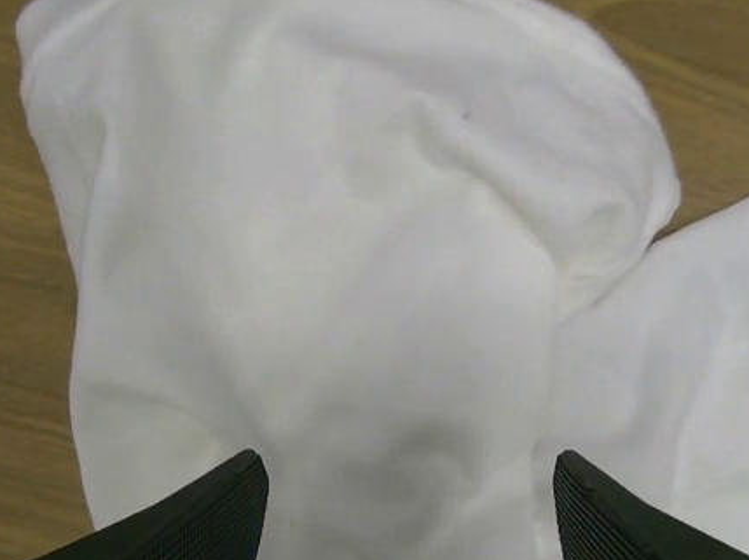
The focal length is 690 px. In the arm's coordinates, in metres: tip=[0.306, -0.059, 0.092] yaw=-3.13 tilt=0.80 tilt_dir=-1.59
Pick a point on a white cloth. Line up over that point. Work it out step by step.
White cloth: at (365, 198)
Going straight down, the gripper lands at: (406, 429)
Gap right in the picture ≈ -0.011 m
Gap up in the picture ≈ 0.069 m
Picture right, in the arm's axes = (cos(yaw), sin(yaw)) = (cos(-3.13), sin(-3.13)) = (-1.000, -0.012)
Picture up, in the arm's axes = (-sin(yaw), cos(yaw)) = (0.012, -1.000)
Move = gap right × picture right + gap up × picture up = -0.011 × (-1.000, -0.012) + 0.069 × (0.012, -1.000) = (0.012, -0.069) m
Target = tip + move = (0.306, -0.059) + (0.012, -0.069) = (0.318, -0.128) m
Length of the move = √(0.012² + (-0.069)²) = 0.070 m
Lined up before the move (within 0.02 m)? 0.070 ≥ 0.02, so no
